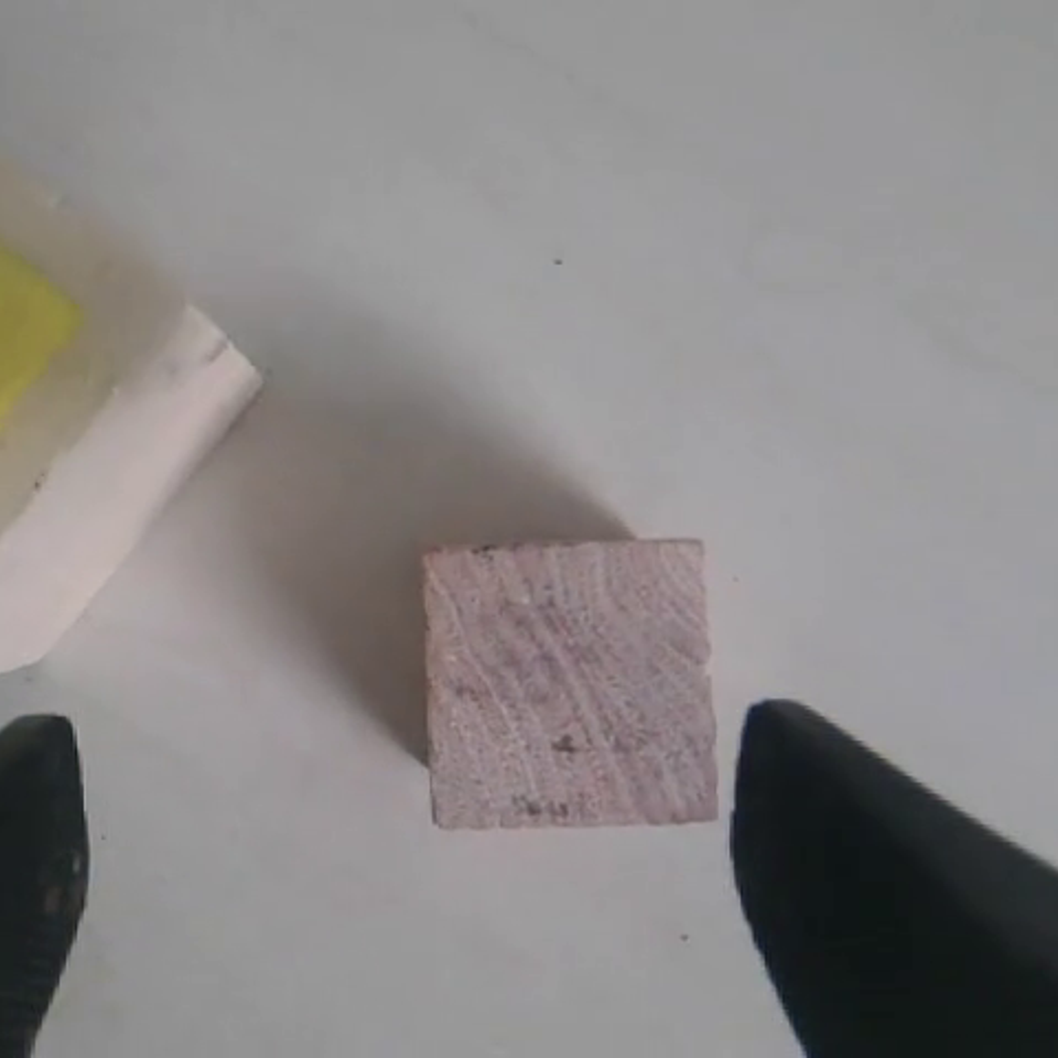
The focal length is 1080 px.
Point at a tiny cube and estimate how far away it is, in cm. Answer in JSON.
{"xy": [569, 710], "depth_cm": 18.8}
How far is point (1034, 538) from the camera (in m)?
0.240
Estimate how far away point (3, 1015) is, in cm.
9.9
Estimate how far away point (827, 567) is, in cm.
24.0
